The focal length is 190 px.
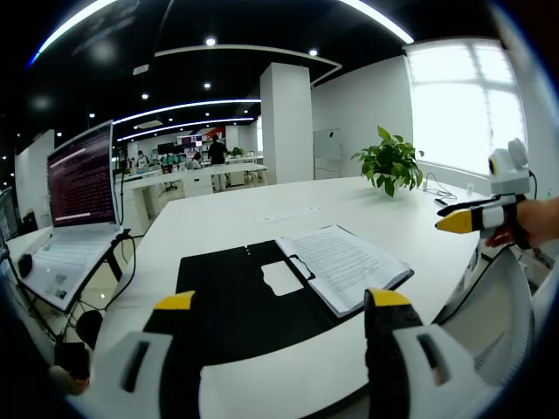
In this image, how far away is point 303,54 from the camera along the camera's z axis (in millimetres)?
2230

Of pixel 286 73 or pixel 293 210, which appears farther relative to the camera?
pixel 286 73

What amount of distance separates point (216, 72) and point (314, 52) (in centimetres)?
213.6

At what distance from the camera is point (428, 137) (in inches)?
67.78

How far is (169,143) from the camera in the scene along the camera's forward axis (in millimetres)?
4804

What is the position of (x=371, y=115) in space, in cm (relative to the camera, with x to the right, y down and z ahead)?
(151.5, -157.1, 253.3)

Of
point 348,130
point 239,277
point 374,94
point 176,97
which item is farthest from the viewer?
point 176,97

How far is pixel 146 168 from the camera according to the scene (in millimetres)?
4584

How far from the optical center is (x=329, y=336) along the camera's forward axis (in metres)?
0.22

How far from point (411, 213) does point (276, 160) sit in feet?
8.27

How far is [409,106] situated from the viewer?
1831 millimetres

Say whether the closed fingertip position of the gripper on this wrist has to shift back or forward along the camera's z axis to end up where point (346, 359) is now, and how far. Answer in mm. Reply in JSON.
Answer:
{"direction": "forward", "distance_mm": 61}

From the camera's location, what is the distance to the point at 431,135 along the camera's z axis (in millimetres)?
1679

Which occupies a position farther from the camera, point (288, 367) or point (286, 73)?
point (286, 73)

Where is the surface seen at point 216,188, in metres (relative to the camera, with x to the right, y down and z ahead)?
(-1.774, -0.569, 4.755)

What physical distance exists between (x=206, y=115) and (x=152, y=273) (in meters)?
7.13

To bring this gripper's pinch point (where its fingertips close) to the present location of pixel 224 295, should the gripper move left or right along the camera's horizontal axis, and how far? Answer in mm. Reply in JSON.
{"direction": "left", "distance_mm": 113}

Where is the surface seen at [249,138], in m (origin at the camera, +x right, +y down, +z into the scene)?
(-1.205, -2.652, 6.469)

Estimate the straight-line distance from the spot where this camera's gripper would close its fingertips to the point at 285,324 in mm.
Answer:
185

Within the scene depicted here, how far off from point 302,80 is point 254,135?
3.91 metres

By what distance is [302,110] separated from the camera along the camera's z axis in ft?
9.39

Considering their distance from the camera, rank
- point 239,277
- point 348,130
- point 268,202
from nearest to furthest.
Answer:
point 239,277 < point 268,202 < point 348,130

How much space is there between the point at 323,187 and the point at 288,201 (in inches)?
14.62

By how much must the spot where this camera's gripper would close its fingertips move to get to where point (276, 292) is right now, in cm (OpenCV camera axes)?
(-1.3, 10.0, 20.6)

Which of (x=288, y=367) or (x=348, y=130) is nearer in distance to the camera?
(x=288, y=367)

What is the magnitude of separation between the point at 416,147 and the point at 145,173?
6.30 m

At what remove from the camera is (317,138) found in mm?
3692
